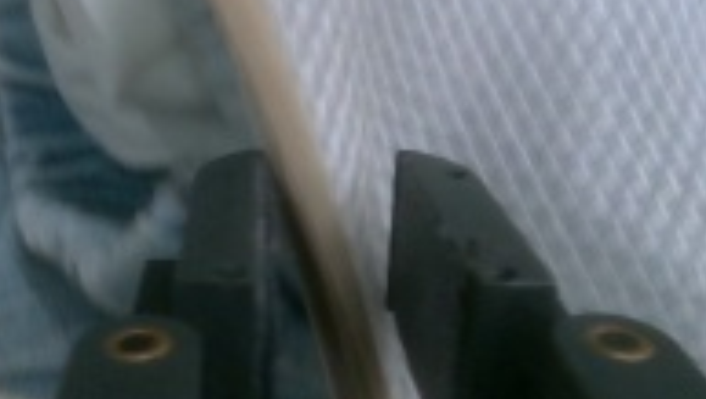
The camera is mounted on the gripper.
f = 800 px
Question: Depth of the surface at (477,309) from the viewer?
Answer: I'd say 0.074 metres.

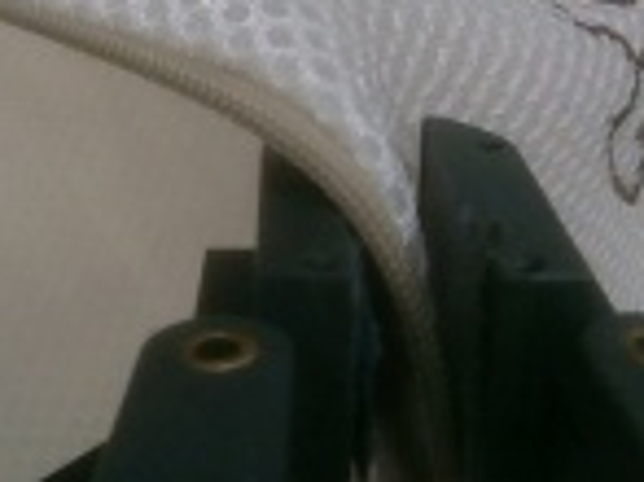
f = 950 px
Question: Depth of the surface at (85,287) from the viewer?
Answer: I'd say 0.196 metres.

